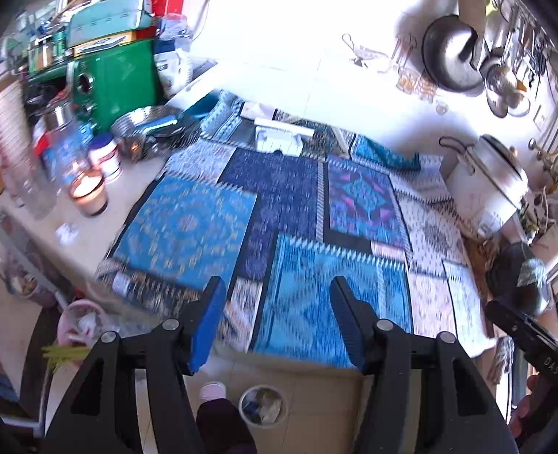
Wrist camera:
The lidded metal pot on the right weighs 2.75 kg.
Operator: Range to the trash bin located at (263, 404)? Reply in plain English.
Robot: The camera is 0.641 m from the trash bin located at (263, 404).
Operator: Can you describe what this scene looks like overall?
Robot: A large patchwork cloth in blues, black and white is spread over a counter or table in a cluttered room. Containers, a jug and other household items crowd the left side, while pans and utensils hang on the white wall at the upper right. Dark gripper fingers reach in from the bottom, above a light tiled floor.
Operator: What's the depth of the patterned cloth located at (285, 216) in this frame? Reply in plain English.
Robot: The depth is 0.387 m.
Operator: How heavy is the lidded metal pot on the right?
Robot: The lidded metal pot weighs 2.75 kg.
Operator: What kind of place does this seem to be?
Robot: It looks like a cluttered kitchen with a white wall and a light tiled floor.
Operator: The patterned cloth located at (285, 216) to the trash bin located at (263, 404), how far? Reply in plain English.
Robot: Estimated: 0.724 m.
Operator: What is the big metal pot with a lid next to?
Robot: It is next to the right side of the patchwork cloth, below the hanging pans and utensils.
